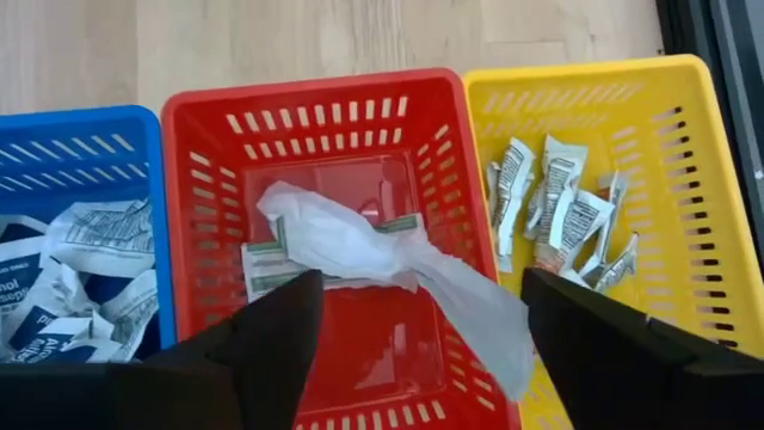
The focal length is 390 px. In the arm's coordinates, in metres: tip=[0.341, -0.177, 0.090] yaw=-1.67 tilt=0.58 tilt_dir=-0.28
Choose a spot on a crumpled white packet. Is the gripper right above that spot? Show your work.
Crumpled white packet: at (357, 244)
Going straight down, the gripper lands at: (386, 290)
Error right in the picture: about -0.015 m
Error up in the picture: about 0.020 m
Picture right, in the arm's axes = (cos(yaw), sin(yaw)) = (cos(-1.67), sin(-1.67)) = (-0.099, -0.995)
Picture up, in the arm's axes = (-sin(yaw), cos(yaw)) = (0.995, -0.099)
Move = error right * picture right + error up * picture up = -0.015 * (-0.099, -0.995) + 0.020 * (0.995, -0.099) = (0.021, 0.013) m
Target = tip + move = (0.341, -0.177) + (0.021, 0.013) = (0.362, -0.164) m
Distance to move = sqrt(0.021^2 + 0.013^2) = 0.025 m
Lined up (within 0.02 m)? 0.025 >= 0.02, so no
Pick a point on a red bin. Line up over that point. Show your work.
Red bin: at (425, 131)
Going straight down, the gripper lands at: (386, 290)
Error right in the picture: about 0.015 m
Error up in the picture: about 0.071 m
Picture right, in the arm's axes = (cos(yaw), sin(yaw)) = (cos(-1.67), sin(-1.67)) = (-0.099, -0.995)
Picture up, in the arm's axes = (-sin(yaw), cos(yaw)) = (0.995, -0.099)
Move = error right * picture right + error up * picture up = 0.015 * (-0.099, -0.995) + 0.071 * (0.995, -0.099) = (0.069, -0.022) m
Target = tip + move = (0.341, -0.177) + (0.069, -0.022) = (0.410, -0.199) m
Distance to move = sqrt(0.069^2 + (-0.022)^2) = 0.072 m
Lined up before the move (within 0.02 m)? 0.072 >= 0.02, so no
